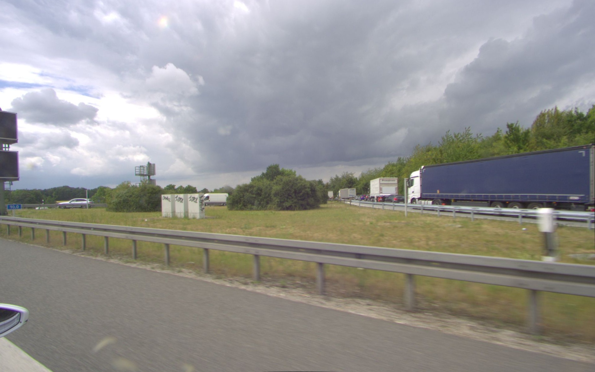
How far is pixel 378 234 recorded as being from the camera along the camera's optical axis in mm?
11886

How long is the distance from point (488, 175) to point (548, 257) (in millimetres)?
15327

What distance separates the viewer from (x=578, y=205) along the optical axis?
16.8 metres

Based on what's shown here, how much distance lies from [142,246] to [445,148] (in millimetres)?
44713

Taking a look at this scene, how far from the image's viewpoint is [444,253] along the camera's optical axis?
845 cm

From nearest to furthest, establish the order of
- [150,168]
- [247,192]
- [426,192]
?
[426,192], [247,192], [150,168]

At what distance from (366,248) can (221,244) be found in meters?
4.82

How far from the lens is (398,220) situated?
58.8 ft

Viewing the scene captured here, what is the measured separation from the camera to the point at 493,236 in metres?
11.3

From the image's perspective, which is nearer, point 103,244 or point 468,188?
point 103,244

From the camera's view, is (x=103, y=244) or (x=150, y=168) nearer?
(x=103, y=244)

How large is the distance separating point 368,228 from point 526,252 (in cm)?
604

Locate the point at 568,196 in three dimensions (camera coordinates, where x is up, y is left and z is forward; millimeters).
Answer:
(-248, -14980, 16866)

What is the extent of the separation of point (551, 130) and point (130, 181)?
149 ft

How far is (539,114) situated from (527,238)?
29730mm

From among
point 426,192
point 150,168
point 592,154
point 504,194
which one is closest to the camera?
point 592,154

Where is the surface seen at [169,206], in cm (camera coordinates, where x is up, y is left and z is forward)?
(-115, 1035, 2463)

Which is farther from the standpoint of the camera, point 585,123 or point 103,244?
point 585,123

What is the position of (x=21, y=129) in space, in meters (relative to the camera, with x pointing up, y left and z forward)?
(3.67, 17.02, 18.71)

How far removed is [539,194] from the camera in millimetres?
18283

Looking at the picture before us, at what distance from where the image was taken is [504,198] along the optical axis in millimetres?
20423

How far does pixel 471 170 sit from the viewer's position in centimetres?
2329

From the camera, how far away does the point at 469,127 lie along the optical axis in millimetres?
43370
